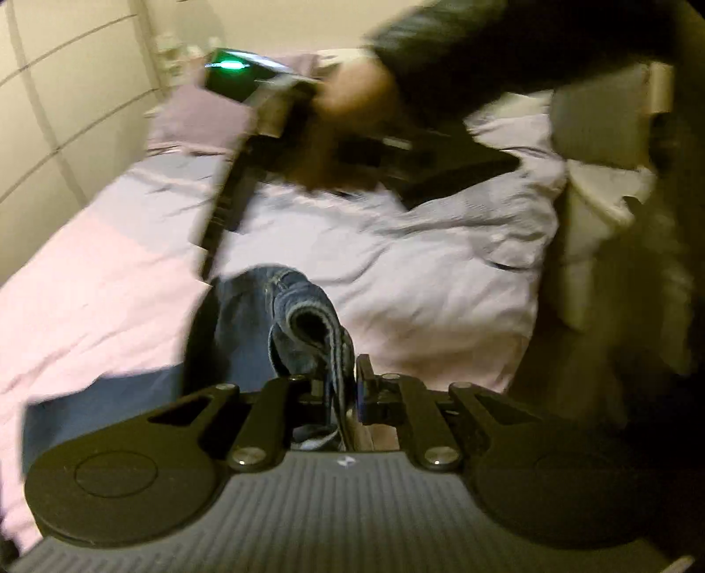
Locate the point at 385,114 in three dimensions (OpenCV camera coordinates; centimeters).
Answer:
(2.6, -13.0, 21.8)

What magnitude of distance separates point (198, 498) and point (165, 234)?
0.84 m

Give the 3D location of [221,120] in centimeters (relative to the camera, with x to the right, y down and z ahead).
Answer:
(-41.9, -55.8, 91.6)

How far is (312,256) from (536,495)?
59.8 cm

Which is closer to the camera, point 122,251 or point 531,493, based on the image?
point 531,493

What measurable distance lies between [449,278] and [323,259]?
23.2cm

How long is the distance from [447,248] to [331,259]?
0.22 meters

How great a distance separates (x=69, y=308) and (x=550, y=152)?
1.38 metres

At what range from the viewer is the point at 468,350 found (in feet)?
1.54

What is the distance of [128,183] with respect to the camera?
1.02 meters

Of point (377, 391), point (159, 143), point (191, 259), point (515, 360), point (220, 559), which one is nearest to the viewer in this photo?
point (220, 559)

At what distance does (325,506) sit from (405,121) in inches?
9.72

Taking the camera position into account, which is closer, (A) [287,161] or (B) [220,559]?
(B) [220,559]

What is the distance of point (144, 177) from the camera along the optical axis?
1.00 metres

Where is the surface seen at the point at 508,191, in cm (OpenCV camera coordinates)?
(35.9, -22.6, 66.6)

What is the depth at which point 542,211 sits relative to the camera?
0.65 m

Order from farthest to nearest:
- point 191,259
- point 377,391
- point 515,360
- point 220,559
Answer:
1. point 191,259
2. point 515,360
3. point 377,391
4. point 220,559

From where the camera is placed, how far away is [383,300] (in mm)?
536

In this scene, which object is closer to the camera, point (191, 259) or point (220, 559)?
point (220, 559)

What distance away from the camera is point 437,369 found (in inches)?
17.95

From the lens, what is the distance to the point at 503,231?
0.61 meters

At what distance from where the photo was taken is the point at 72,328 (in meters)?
0.56

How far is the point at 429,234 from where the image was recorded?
62.3cm
